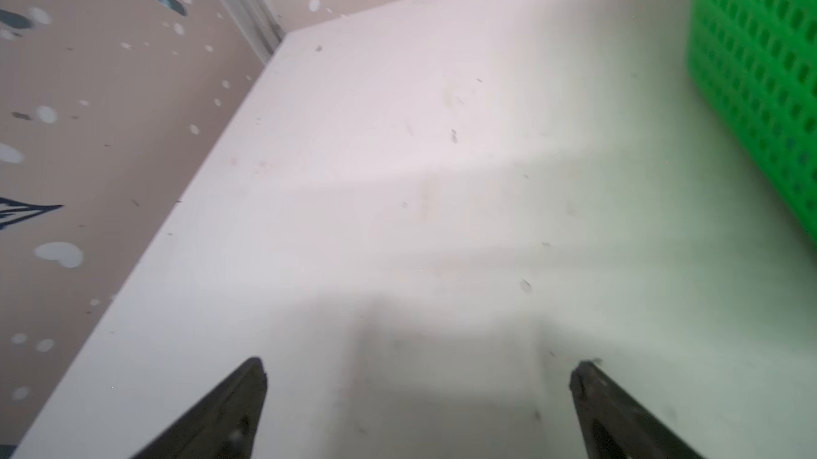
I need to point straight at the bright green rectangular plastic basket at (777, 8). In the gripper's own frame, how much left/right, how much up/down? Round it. Go 13 cm to the right and 10 cm up.
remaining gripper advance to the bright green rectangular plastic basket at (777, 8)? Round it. Around 7 cm to go.
